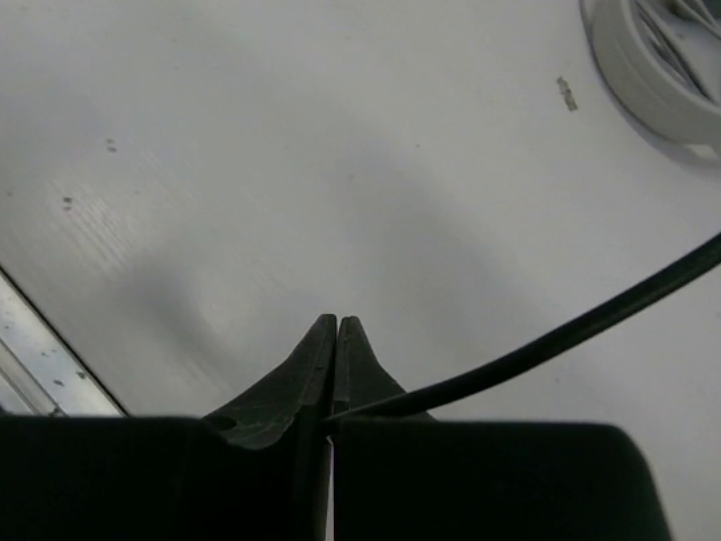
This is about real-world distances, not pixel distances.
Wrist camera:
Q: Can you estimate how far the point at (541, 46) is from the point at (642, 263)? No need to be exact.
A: About 19 cm
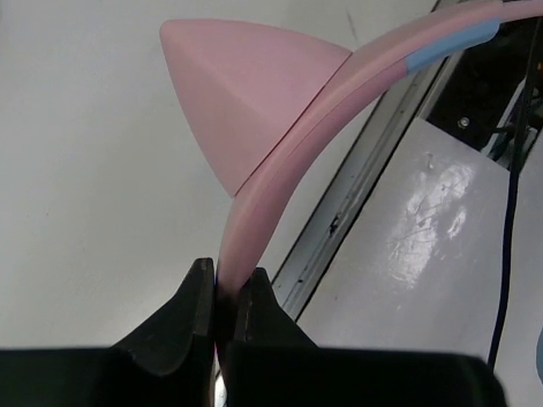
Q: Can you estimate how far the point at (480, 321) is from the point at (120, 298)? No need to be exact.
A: About 37 cm
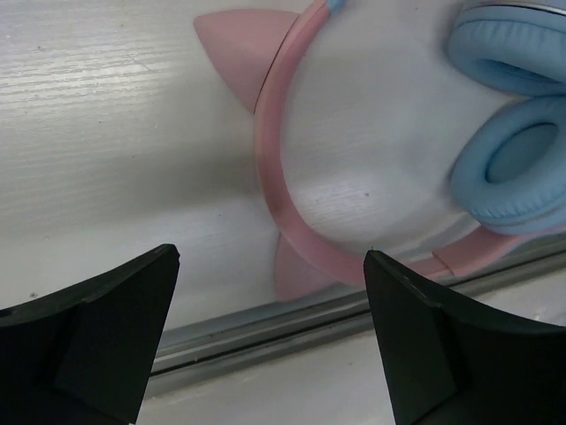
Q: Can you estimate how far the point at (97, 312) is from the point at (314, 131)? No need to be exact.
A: About 15 cm
